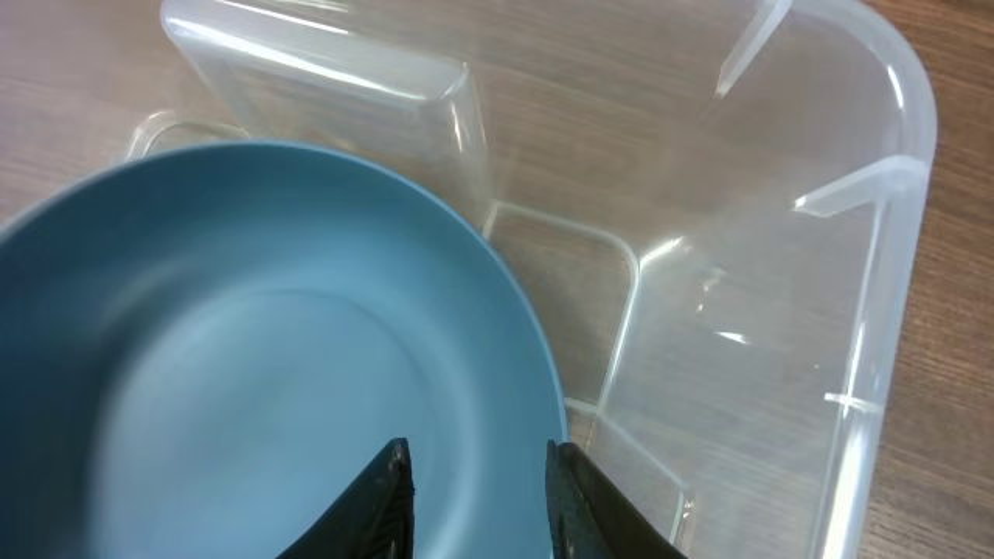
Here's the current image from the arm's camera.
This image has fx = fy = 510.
Measured left/right from the fingertips, the container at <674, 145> sits 8.5 centimeters right.
The fingertips would come level with the container after a forward move of 16.9 centimeters.
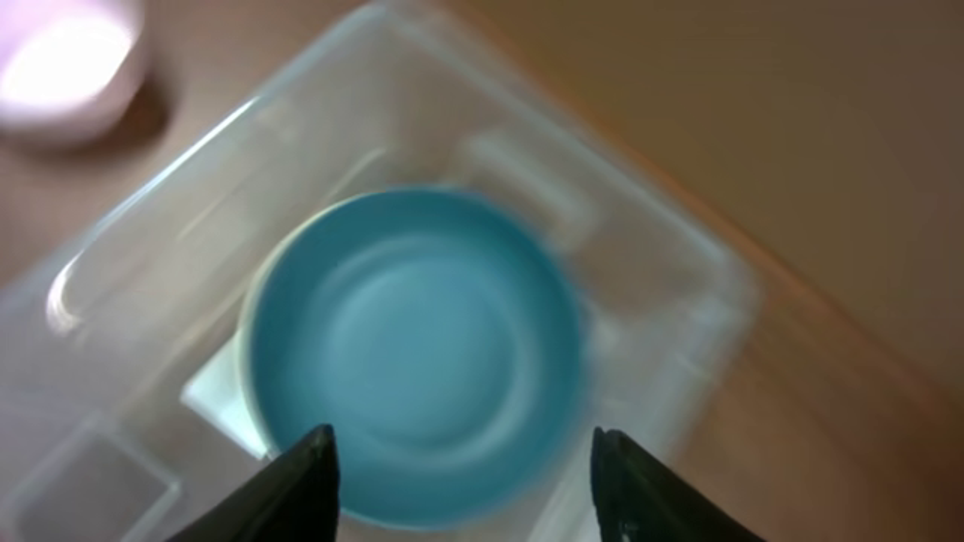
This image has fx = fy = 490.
Measured left/right from the fingertips, the container at <396, 107> sits 7.0 centimeters left.
The fingertips would come level with the container at <396, 107> after a forward move of 35.7 centimeters.
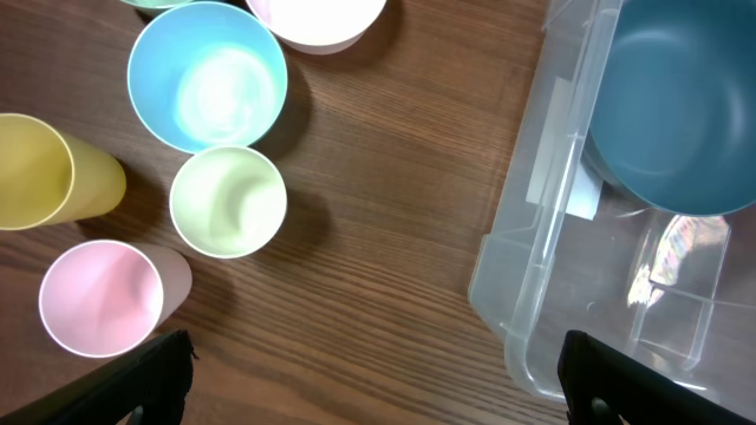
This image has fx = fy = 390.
Measured left/right from the fingertips, the small bowl at <208, 76> sits 15.0 centimeters left.
The fingertips would come level with the cup at <62, 177> after a forward move of 23.3 centimeters.
